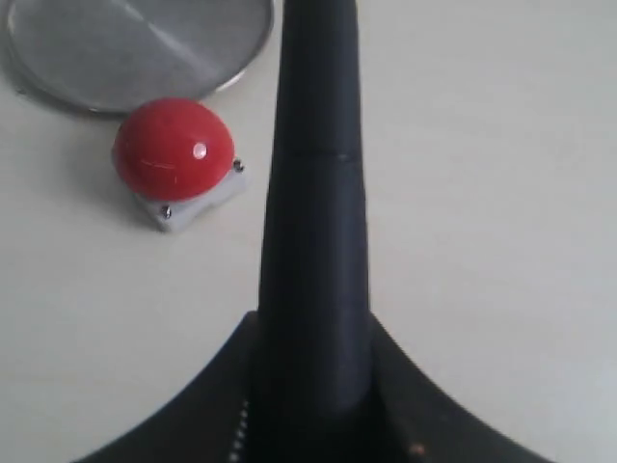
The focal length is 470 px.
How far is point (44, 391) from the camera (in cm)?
32.9
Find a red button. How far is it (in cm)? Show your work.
Pixel: (174, 145)
Edge pixels: (114, 149), (233, 149)
Span in pixels = 233 - 114 = 119 px
Actual span ≈ 8.8 cm
Depth = focal length * actual span / span in pixels = 470 * 8.8 / 119 = 34.8 cm
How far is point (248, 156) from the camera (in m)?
0.42
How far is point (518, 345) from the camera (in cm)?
36.0
